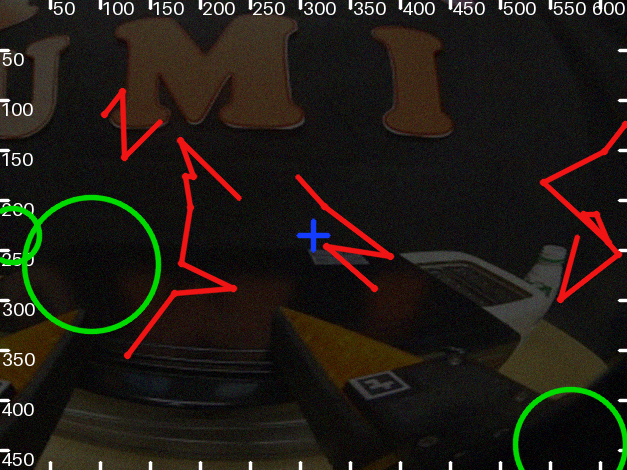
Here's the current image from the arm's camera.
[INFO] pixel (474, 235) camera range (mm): 737
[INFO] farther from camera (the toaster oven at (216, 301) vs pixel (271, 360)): toaster oven at (216, 301)
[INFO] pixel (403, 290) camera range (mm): 241
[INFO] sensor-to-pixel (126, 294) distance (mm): 192
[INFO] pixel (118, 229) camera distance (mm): 616
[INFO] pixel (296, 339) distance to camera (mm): 133
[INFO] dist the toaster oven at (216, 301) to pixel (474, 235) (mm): 685
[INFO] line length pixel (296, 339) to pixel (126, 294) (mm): 123
